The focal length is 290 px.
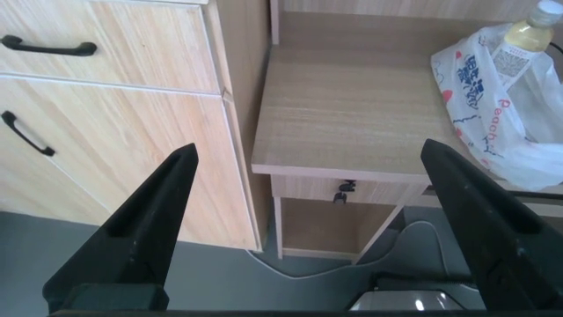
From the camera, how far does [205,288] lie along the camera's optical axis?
41.75 inches

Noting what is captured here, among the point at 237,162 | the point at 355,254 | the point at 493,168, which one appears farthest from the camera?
the point at 355,254

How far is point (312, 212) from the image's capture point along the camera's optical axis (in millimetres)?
1082

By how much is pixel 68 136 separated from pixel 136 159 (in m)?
0.133

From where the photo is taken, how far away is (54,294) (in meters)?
0.067

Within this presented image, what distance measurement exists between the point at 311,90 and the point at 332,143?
0.447 ft

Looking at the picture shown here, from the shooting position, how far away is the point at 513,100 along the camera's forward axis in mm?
568

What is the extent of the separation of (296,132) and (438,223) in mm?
945

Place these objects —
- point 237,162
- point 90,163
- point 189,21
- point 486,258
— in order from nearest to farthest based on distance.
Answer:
point 486,258, point 189,21, point 237,162, point 90,163

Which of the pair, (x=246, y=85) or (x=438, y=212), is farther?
(x=438, y=212)

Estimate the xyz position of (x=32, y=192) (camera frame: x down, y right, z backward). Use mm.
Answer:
(85, -774, -914)

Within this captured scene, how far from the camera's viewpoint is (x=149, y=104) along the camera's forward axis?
0.460 m

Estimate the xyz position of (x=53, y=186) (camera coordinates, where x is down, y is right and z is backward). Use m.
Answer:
(0.060, -0.649, -0.835)

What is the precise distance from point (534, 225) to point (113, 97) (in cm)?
51.7

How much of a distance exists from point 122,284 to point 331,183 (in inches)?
19.15

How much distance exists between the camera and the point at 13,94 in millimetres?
492

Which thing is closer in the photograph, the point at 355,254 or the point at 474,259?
the point at 474,259

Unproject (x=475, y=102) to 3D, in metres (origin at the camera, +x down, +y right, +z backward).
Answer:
(-0.105, 0.331, -0.485)

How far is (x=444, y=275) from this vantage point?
3.513ft

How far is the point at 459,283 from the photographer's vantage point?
1053 millimetres

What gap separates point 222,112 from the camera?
0.452 meters

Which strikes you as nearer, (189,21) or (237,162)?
(189,21)

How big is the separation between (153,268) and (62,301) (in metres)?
0.025
